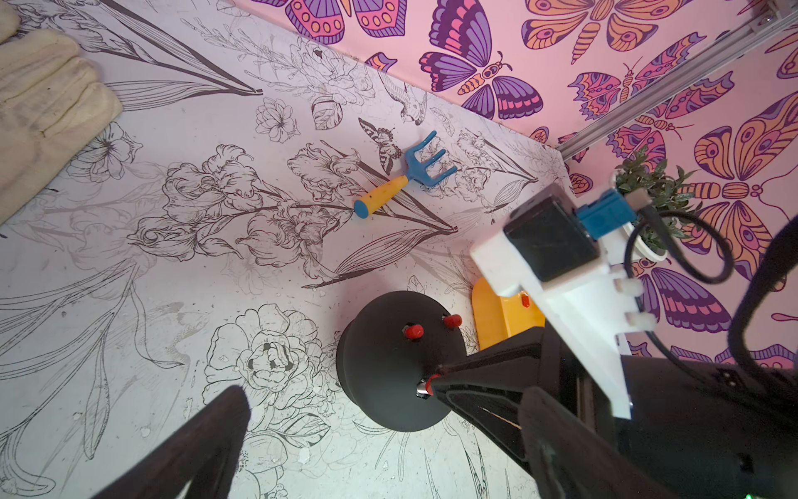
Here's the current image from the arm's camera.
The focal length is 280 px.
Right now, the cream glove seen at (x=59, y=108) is 36.3cm from the gripper tips.
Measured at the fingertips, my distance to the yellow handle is 28.8cm.
